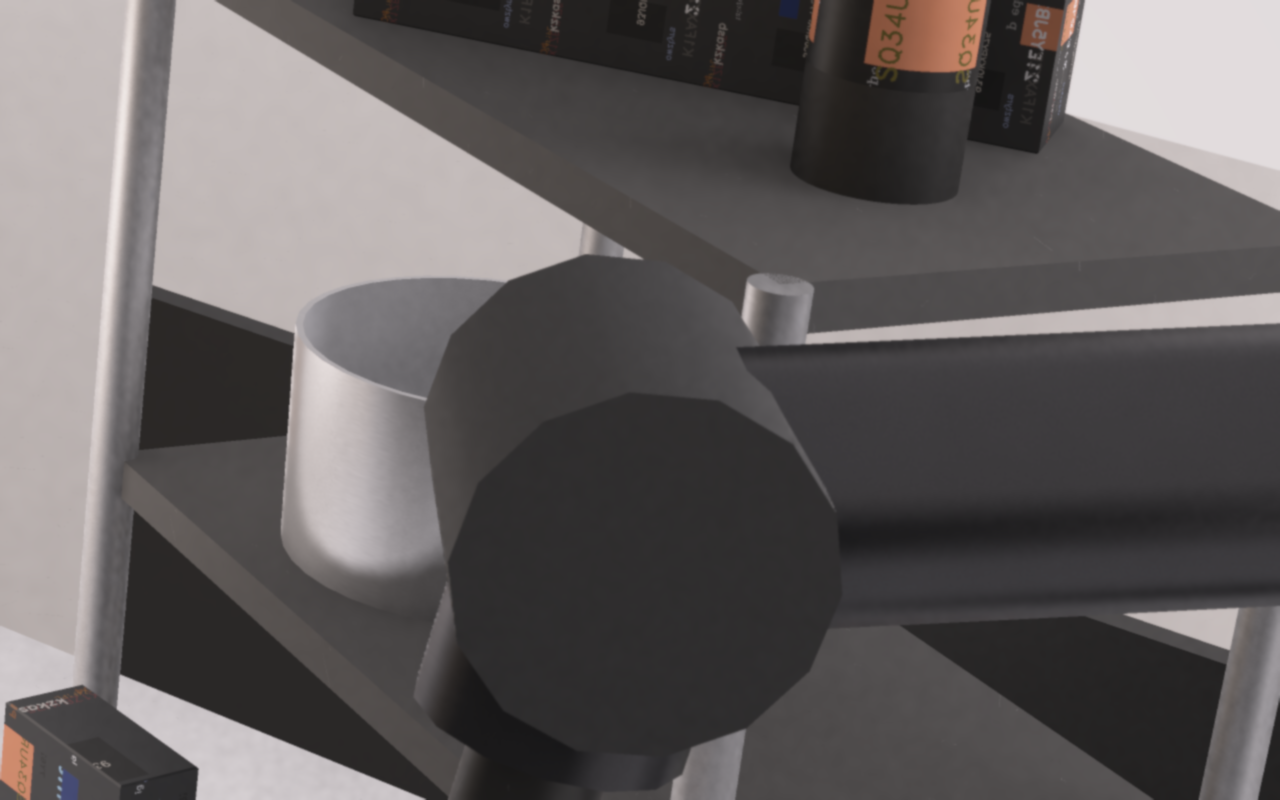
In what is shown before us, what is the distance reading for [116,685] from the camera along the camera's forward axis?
1.525 metres

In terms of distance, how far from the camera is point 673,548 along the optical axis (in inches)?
33.86

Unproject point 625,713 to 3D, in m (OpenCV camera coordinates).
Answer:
(-0.004, 0.082, 0.875)

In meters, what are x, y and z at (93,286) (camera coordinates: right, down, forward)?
(-0.746, -0.155, 4.562)

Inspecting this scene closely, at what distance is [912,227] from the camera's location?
3.702 ft

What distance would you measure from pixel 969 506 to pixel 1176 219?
0.328m

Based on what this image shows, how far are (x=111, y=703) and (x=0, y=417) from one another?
2.599 meters

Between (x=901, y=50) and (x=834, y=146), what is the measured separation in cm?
4.2

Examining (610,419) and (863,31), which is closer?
(610,419)

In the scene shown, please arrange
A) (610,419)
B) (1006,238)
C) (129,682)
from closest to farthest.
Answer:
(610,419)
(1006,238)
(129,682)

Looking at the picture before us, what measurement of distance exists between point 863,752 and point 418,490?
0.207m

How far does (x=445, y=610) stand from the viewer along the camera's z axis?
35.89 inches

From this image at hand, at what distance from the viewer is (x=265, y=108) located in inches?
216.73

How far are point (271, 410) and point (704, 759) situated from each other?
3.501ft

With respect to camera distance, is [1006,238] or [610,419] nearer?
[610,419]

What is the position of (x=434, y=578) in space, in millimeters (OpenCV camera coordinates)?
(-83, 72, 1356)

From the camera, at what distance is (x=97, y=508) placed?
1.489m

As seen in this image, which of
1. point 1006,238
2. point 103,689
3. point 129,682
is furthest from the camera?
point 129,682

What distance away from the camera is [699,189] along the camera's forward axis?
1.138 meters

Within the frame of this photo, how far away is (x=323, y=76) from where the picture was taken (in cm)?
574.0

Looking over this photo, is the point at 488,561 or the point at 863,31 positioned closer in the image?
the point at 488,561

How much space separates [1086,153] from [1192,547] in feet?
1.255

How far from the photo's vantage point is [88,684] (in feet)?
4.979
